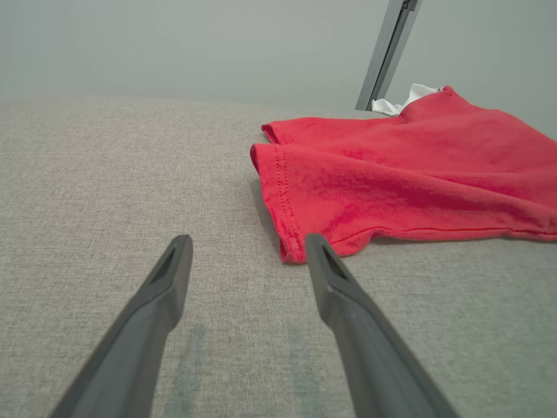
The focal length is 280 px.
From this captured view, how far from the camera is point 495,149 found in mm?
284

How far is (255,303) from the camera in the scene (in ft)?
0.480

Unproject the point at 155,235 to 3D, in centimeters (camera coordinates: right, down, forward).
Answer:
(-7.6, 1.7, 16.9)

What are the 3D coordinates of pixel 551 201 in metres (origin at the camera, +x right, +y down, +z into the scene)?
(0.218, -0.006, 0.236)

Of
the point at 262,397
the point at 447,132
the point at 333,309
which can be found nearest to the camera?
the point at 333,309

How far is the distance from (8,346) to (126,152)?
0.543 feet

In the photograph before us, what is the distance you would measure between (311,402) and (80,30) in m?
0.722

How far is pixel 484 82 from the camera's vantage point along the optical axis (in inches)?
27.68

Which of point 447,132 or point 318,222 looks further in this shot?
point 447,132

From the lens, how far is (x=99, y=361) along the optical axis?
5.7 centimetres

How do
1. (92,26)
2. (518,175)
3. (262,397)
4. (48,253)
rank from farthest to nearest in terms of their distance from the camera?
(92,26) > (518,175) > (48,253) > (262,397)

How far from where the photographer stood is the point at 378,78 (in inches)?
26.75

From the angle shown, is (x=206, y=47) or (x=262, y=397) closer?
(x=262, y=397)

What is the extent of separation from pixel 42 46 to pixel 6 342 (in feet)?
2.219

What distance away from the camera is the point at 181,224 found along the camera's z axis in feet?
0.586

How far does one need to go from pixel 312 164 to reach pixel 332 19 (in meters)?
0.537

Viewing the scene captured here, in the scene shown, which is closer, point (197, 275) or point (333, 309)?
point (333, 309)

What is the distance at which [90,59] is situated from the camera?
0.564 m

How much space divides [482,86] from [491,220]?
67.7 cm

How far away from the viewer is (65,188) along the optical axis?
19.3cm

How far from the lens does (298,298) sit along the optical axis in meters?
0.152

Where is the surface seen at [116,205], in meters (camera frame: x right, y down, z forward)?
(-0.110, -0.003, 0.185)

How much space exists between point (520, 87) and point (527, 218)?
71.7cm
